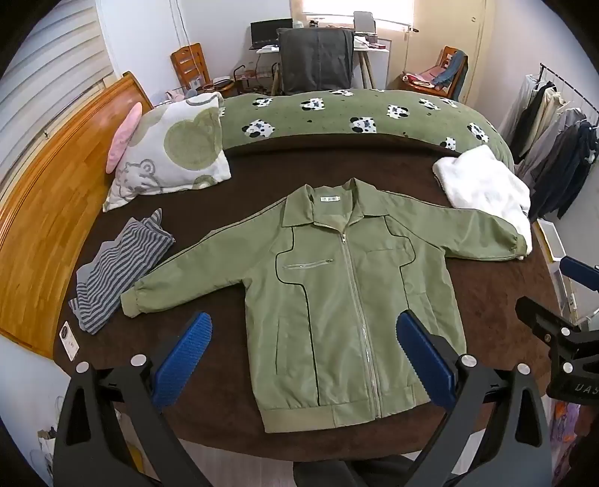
Next, the distance between the point at x=482, y=146 and the point at x=234, y=201. Use cm. Round it.
Around 107 centimeters.

How far is the point at x=453, y=359 from the point at x=231, y=208? Use cm. Round it.
approx 75 centimeters

What distance separates the point at x=346, y=138 from the camera? Use cm. Round it.
The depth is 78 centimeters.

How far are the point at x=377, y=261 and the point at x=431, y=215 from each other? Use cm. Round it.
Approximately 27 centimeters.

What distance separates the point at x=234, y=201 from the camera? Use cm. Round it.
Depth: 75 centimeters.

Of the point at x=453, y=359 and the point at x=482, y=146, which lies nearer to the camera?
The point at x=453, y=359 is nearer.

Quick one: the point at x=231, y=208 nearer the lens than the point at x=377, y=261? Answer yes or no.
No

How far off is the point at x=431, y=215 from whoever took this picture? Use cm. Round it.
Somewhere near 66 centimeters.

